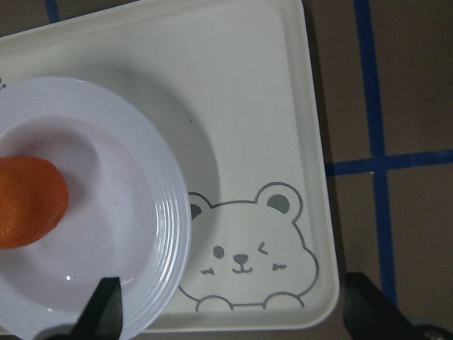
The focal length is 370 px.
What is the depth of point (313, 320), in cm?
27.4
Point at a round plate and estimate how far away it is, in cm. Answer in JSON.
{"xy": [124, 228], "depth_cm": 30.9}
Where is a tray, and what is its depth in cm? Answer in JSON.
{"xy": [210, 57], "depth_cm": 27.8}
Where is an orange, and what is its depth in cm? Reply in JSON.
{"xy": [14, 198], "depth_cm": 24.5}
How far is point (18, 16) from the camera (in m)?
0.31
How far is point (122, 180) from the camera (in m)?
0.30
